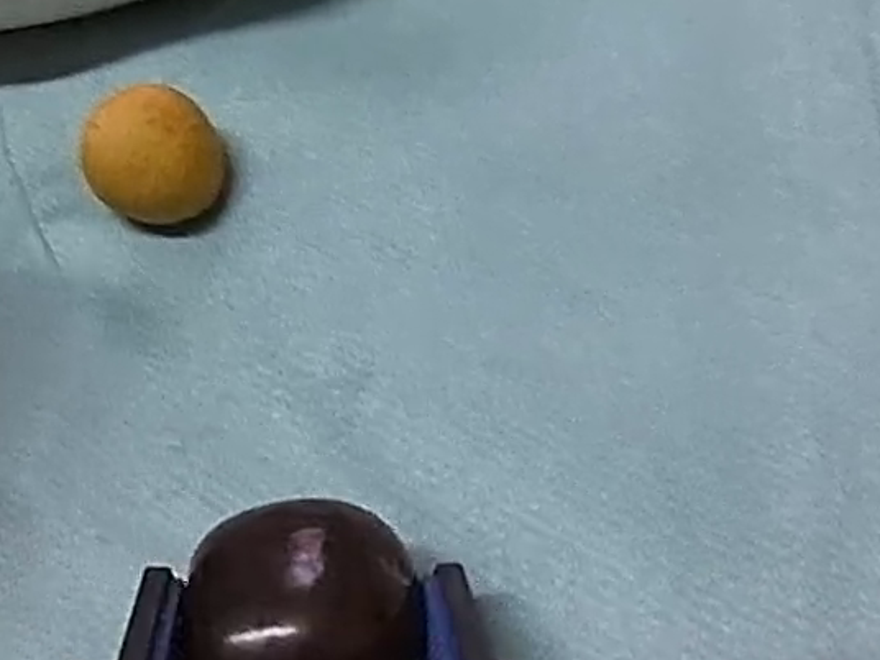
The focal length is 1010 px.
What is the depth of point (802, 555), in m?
0.121
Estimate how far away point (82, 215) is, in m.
0.197
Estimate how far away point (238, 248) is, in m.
0.180
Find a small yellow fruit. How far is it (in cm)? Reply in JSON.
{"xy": [153, 155], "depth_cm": 17.6}
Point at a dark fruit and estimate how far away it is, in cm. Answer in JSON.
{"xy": [299, 600], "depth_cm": 11.0}
